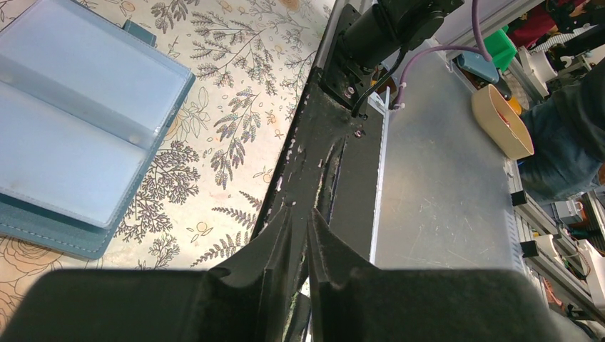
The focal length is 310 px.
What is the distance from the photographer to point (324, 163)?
0.32 metres

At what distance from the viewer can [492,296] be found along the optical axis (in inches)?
1.25

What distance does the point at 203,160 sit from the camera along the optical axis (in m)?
0.24

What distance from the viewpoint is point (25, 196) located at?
15.3 cm

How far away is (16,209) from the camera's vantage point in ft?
0.50

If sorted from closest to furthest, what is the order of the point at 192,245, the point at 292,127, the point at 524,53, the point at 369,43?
1. the point at 192,245
2. the point at 292,127
3. the point at 369,43
4. the point at 524,53

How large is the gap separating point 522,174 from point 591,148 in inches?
8.94

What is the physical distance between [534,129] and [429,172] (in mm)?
1066

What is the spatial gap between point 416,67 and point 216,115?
1.426 ft

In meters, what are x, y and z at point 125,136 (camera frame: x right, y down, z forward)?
(-0.117, -0.025, 0.200)

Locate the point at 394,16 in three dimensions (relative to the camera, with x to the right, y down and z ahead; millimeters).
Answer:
(101, -177, 341)

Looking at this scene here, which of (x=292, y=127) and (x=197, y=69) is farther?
(x=292, y=127)

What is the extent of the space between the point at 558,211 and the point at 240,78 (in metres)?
4.20

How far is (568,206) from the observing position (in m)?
3.29

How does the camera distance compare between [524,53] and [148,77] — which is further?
[524,53]

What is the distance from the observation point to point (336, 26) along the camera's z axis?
1.416 feet

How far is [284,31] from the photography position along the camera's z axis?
14.12 inches

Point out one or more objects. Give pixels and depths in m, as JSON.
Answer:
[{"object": "blue card holder", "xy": [70, 121], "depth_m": 0.182}]
